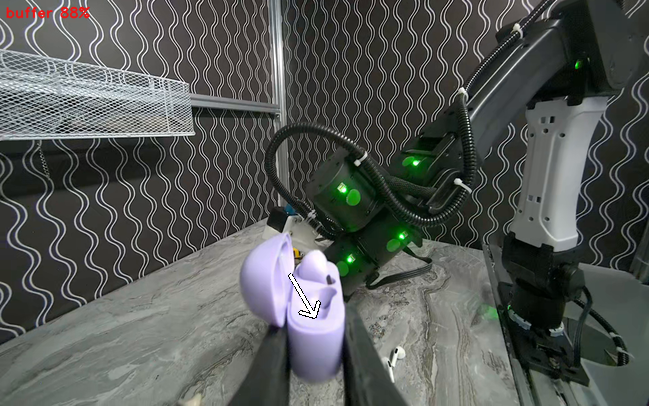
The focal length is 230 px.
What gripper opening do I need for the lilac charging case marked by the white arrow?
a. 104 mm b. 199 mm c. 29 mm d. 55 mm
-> c
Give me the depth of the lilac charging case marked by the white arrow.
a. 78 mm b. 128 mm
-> a
